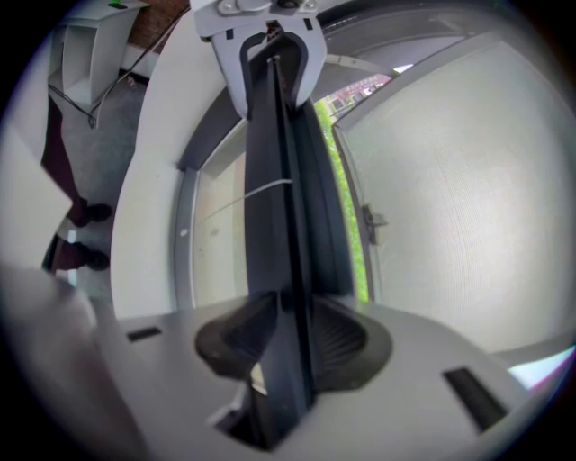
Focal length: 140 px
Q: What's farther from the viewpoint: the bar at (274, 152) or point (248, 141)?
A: point (248, 141)
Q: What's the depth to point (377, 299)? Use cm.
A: 30.5
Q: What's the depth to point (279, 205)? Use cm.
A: 12.3
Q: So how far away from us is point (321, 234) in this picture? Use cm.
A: 11.5
